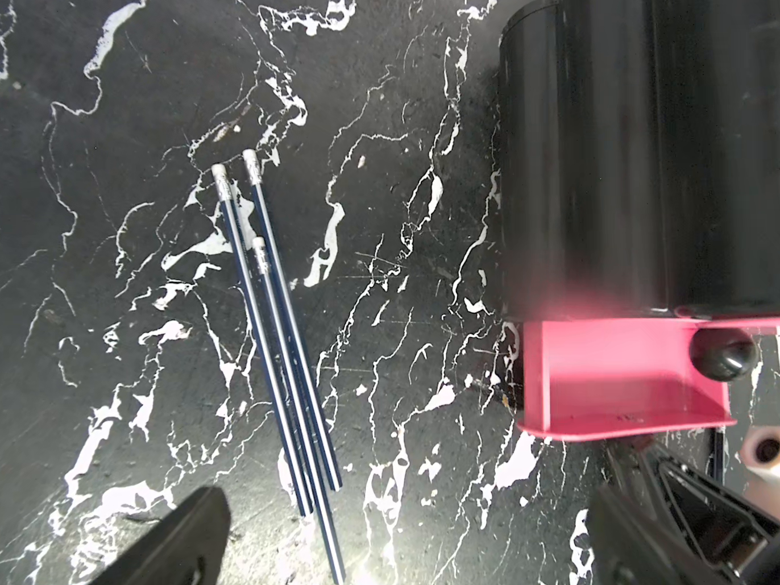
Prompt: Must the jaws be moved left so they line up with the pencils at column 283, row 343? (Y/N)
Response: Y

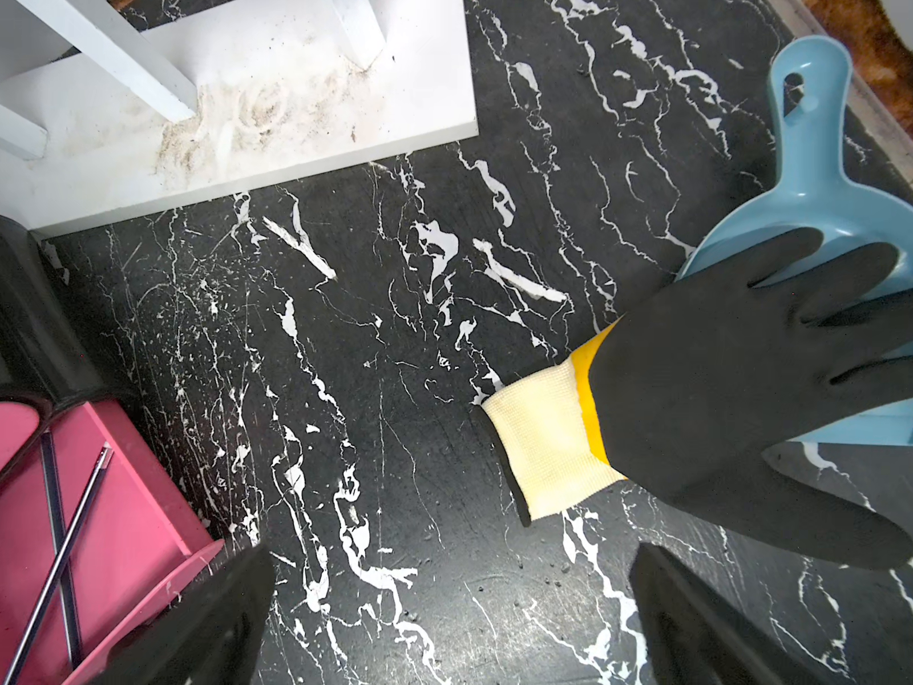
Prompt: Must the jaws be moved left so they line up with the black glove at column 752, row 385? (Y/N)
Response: N

